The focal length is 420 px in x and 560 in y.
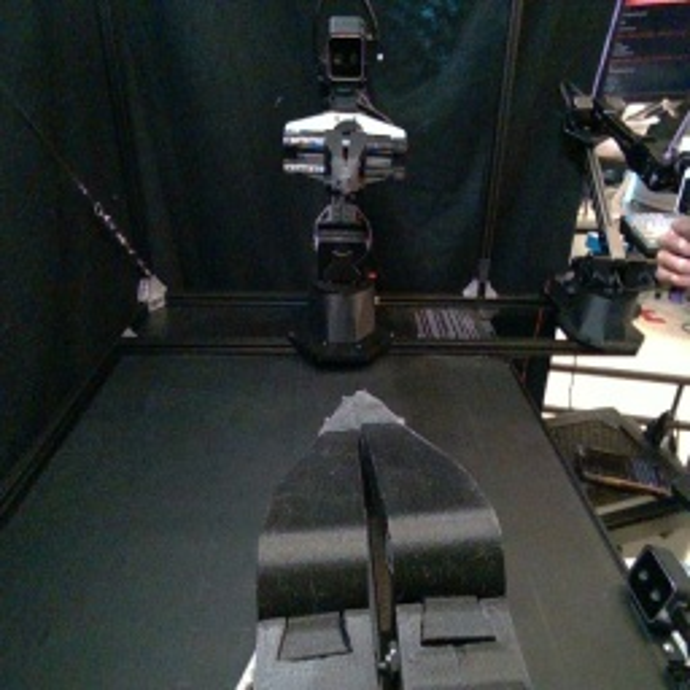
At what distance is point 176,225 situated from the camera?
950 millimetres

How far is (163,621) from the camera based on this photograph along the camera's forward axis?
43.5 cm

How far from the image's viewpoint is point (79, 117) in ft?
2.348

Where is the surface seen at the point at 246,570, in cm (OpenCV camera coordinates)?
(-11.1, 18.7, 47.8)

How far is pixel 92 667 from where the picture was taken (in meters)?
0.401

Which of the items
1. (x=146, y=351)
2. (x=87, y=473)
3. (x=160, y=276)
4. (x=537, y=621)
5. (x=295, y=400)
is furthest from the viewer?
(x=160, y=276)

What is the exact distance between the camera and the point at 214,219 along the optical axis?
0.944m

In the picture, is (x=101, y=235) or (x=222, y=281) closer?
(x=101, y=235)

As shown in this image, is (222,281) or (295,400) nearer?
(295,400)

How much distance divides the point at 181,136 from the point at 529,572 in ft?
2.838

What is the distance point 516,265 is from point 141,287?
843mm

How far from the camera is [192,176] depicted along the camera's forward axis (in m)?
0.910

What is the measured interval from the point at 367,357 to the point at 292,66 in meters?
0.459

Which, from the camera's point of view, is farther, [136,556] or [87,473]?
[87,473]

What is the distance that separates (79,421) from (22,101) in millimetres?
359

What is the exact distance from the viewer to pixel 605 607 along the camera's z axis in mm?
446

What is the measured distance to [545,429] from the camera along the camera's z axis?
0.654m

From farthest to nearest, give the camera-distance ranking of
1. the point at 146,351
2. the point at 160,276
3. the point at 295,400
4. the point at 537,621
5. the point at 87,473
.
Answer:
the point at 160,276, the point at 146,351, the point at 295,400, the point at 87,473, the point at 537,621

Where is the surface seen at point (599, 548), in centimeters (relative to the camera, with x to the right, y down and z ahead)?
(30.6, 17.8, 50.0)

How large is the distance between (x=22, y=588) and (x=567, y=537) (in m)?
0.628

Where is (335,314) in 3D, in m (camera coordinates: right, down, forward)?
(-0.016, -0.049, 0.768)

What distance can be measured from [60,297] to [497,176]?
0.824 metres

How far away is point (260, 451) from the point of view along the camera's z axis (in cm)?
61.7
